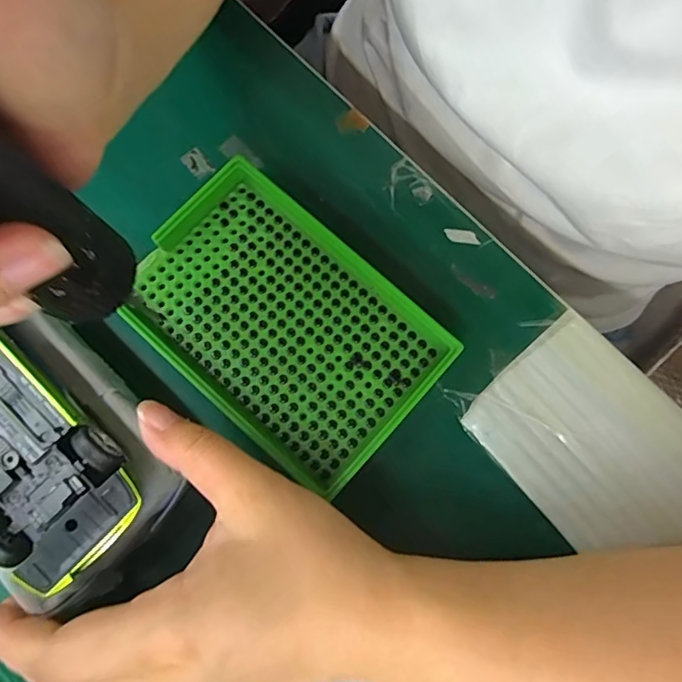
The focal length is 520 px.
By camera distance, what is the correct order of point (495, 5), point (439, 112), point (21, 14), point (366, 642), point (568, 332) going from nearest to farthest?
1. point (21, 14)
2. point (366, 642)
3. point (495, 5)
4. point (568, 332)
5. point (439, 112)

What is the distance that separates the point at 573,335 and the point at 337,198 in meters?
0.14

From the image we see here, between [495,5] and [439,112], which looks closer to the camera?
[495,5]

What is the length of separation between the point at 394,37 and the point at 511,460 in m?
0.26

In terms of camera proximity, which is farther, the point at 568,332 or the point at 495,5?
the point at 568,332

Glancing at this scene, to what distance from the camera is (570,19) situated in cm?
20.9

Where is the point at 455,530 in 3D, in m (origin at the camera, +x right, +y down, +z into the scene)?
(0.051, 0.085, 0.233)

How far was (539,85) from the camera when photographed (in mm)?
231

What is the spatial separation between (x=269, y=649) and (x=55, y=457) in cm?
10.3

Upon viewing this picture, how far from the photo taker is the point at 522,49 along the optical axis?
8.97 inches

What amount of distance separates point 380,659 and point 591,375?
15.9 centimetres

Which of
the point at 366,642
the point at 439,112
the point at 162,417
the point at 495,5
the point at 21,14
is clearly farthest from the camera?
the point at 439,112

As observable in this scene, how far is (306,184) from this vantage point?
267 millimetres

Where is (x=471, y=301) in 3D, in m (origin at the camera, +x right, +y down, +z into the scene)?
(0.064, -0.020, 0.256)

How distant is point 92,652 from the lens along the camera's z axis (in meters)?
0.16

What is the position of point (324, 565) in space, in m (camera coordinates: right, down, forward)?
(-0.006, 0.077, 0.178)

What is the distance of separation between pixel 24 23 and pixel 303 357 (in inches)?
6.14

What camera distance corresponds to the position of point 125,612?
0.17 metres

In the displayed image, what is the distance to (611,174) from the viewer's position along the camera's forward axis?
223 mm

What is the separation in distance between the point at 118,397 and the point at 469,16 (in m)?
0.23

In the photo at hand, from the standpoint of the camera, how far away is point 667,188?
0.21 meters

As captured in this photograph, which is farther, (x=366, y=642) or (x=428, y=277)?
(x=428, y=277)

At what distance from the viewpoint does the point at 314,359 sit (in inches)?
9.30
